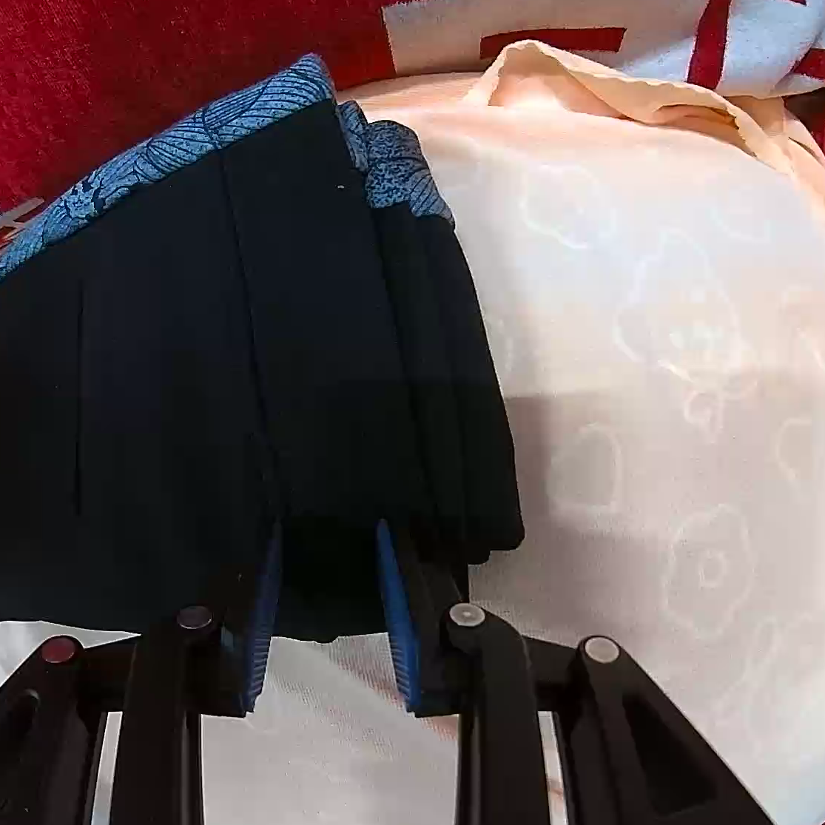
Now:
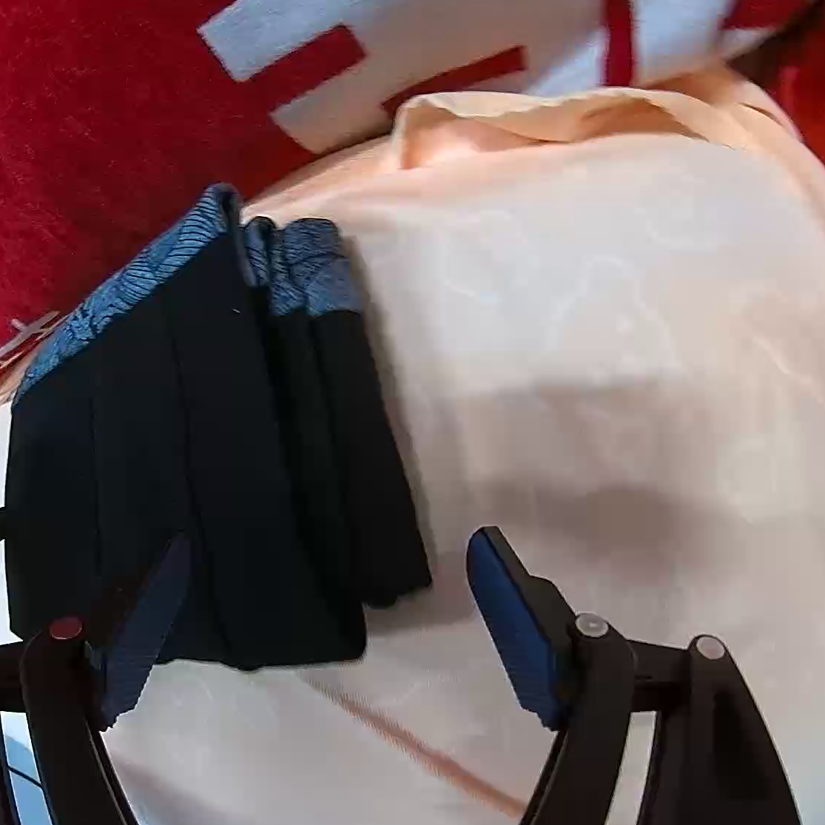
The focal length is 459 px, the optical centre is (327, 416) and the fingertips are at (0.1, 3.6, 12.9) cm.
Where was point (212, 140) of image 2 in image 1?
[307, 21]
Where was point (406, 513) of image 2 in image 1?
[507, 450]
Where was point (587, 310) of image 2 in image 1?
[665, 275]
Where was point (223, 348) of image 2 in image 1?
[316, 223]
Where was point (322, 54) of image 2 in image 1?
out of view
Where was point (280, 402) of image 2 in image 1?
[391, 293]
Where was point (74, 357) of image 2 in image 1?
[64, 239]
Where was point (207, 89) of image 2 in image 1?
out of view
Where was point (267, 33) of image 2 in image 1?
out of view
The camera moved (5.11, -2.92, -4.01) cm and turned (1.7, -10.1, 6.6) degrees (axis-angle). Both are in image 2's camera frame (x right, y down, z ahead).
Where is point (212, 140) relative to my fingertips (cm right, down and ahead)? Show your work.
Same point in image 1: (307, 21)
Lens distortion: noticeable, but triangulation still works here
With the camera's turn undone = (307, 21) rotated by (-1.7, 10.1, -6.6) degrees = (344, 45)
Disparity in x = 344 − 212 = 132 px
Pixels from centre = 344 − 327 = 17 px
Depth = (focal length × move right − pixels from centre × move ahead) / disparity = (459 × 5.11 − 17 × (-4.01)) / 132 = (2345.49 − (-68.17)) / 132 = 2413.66 / 132 = 18.3 cm
Right of the camera ≈ -5.4 cm
Down from the camera ≈ -13.1 cm
From the fingertips = (right, down, depth) − fingertips = (-5.4, -13.1, 18.3) − (0.1, 3.6, 12.9) = (-5.5, -16.7, 5.4) cm
Between the fingers? no
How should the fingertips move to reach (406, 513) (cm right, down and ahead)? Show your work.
Same point in image 1: (507, 450)
Lens distortion: small
With the camera's turn undone = (507, 450) rotated by (-1.7, 10.1, -6.6) degrees = (613, 440)
Disparity in x = 613 − 406 = 207 px
Pixels from centre = 613 − 327 = 286 px
Depth = (focal length × move right − pixels from centre × move ahead) / disparity = (459 × 5.11 − 286 × (-4.01)) / 207 = (2345.49 − (-1146.86)) / 207 = 3492.35 / 207 = 16.9 cm
Right of the camera ≈ 3.0 cm
Down from the camera ≈ 3.7 cm
From the fingertips = (right, down, depth) − fingertips = (3.0, 3.7, 16.9) − (0.1, 3.6, 12.9) = (2.9, 0.1, 4.0) cm
Between the fingers? no
